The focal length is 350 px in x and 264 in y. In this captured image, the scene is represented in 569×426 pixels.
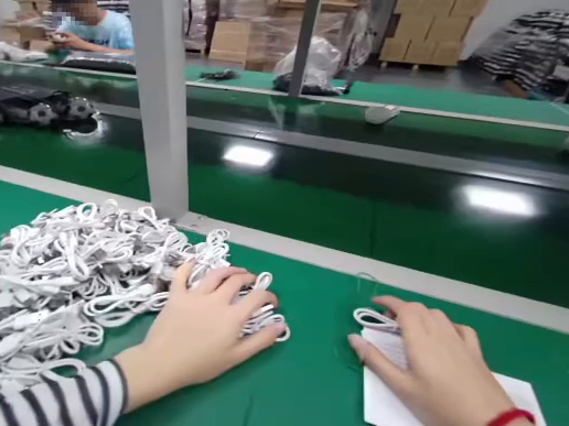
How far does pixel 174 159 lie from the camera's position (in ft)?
1.296

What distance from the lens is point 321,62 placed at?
3.169ft

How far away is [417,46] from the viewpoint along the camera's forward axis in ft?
14.984

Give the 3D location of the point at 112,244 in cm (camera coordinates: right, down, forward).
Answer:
(-19.1, 4.8, 37.6)

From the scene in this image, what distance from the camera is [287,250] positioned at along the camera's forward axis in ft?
1.543

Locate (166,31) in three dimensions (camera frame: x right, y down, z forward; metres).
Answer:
(-0.105, -0.217, 0.268)

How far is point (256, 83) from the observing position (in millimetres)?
1231

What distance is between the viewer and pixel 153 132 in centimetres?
35.8

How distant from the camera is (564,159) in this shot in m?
0.891

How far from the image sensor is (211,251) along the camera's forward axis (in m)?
0.410

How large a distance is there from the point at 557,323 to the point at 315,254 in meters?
0.244

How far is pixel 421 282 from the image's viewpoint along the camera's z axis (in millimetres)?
456

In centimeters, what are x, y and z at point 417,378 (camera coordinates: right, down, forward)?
(9.8, 16.7, 33.7)
